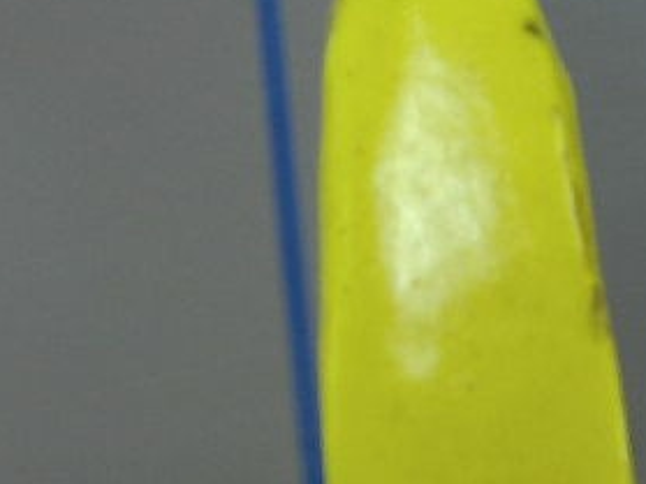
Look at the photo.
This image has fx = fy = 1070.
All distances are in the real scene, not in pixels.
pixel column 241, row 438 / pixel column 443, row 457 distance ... 291 mm
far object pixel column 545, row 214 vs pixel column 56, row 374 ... pixel column 56, row 374
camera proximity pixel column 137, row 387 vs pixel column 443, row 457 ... pixel column 443, row 457
